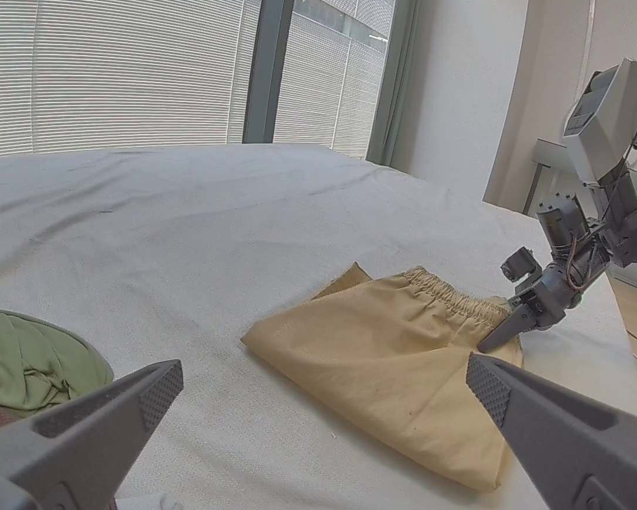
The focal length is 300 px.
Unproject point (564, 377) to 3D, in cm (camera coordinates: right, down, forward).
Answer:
(30.6, 16.5, 30.8)

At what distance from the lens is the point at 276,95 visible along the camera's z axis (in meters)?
1.38

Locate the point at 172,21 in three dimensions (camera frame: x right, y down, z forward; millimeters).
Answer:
(-610, -938, 942)

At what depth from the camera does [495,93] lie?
1.61m

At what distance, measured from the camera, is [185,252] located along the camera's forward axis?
425 mm

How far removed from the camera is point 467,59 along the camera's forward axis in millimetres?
1619

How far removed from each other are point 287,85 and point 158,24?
718 mm

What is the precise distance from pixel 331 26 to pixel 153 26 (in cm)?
101.9

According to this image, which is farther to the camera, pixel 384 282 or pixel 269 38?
pixel 269 38

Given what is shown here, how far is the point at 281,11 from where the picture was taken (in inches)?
44.99

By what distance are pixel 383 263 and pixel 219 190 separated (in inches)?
16.88

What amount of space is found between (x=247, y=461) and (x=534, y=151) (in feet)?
8.56

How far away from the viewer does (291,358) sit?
26.3 cm

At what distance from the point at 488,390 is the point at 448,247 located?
576 mm

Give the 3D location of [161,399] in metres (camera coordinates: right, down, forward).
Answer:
(-0.047, 0.046, 0.084)

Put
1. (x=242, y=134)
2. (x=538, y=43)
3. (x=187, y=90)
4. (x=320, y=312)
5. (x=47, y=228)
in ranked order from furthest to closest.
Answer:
1. (x=538, y=43)
2. (x=242, y=134)
3. (x=187, y=90)
4. (x=47, y=228)
5. (x=320, y=312)

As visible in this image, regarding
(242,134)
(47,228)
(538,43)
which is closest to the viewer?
(47,228)

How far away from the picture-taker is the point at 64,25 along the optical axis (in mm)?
657

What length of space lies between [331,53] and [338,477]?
1.91m

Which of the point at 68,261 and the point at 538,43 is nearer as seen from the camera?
the point at 68,261

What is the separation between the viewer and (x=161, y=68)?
1.01 metres

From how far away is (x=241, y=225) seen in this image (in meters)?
0.54
